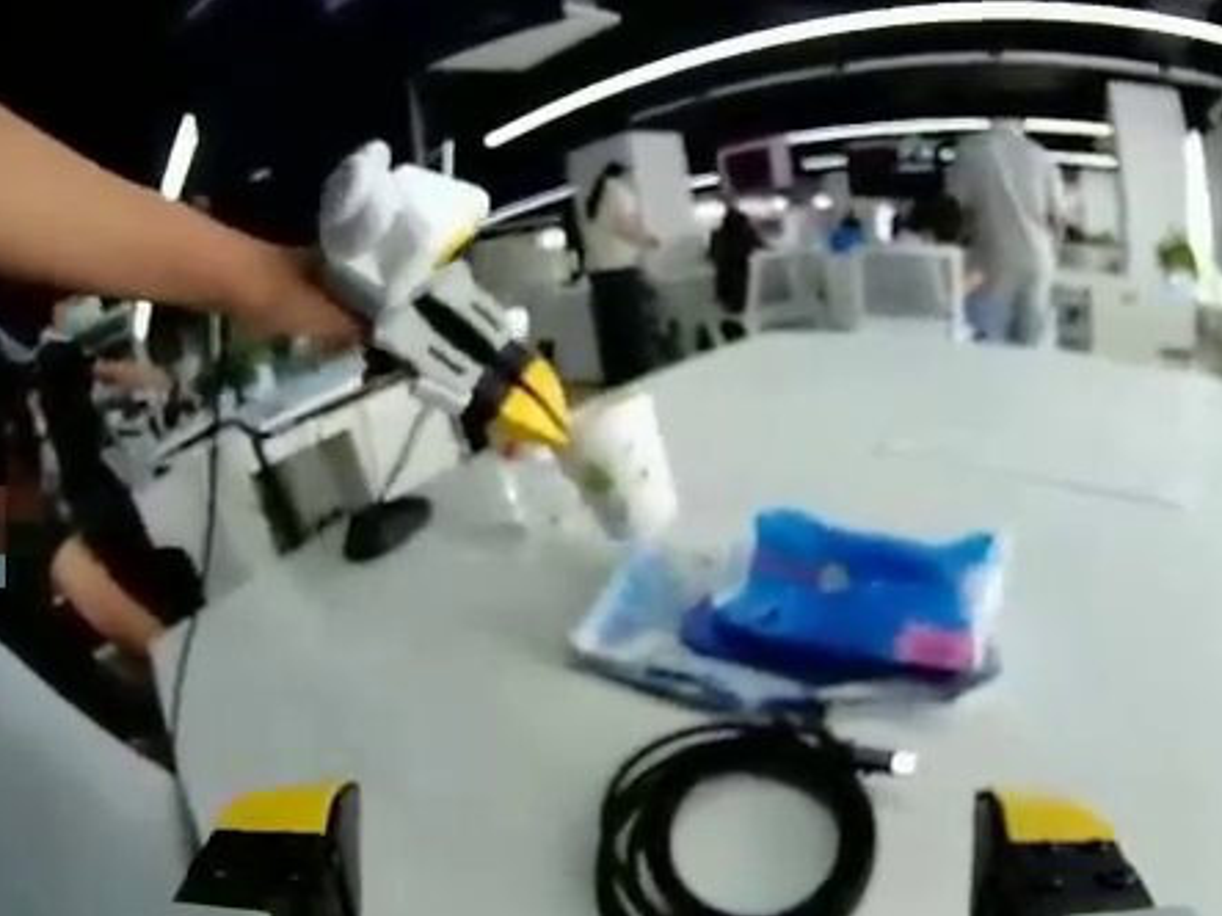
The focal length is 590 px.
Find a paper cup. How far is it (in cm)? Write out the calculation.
Location: (619, 470)
Endpoints: (600, 401), (635, 540)
Size in the image = sqrt((635 - 600)^2 + (540 - 401)^2) = 143 px
Real size: about 9.2 cm
Distance from the camera = focal length * real size / size in the image = 590 * 9.2 / 143 = 38.0 cm
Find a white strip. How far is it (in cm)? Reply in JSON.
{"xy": [663, 70], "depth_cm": 343.9}
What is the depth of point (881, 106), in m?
3.974
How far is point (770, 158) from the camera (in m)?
2.869
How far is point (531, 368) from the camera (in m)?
0.330
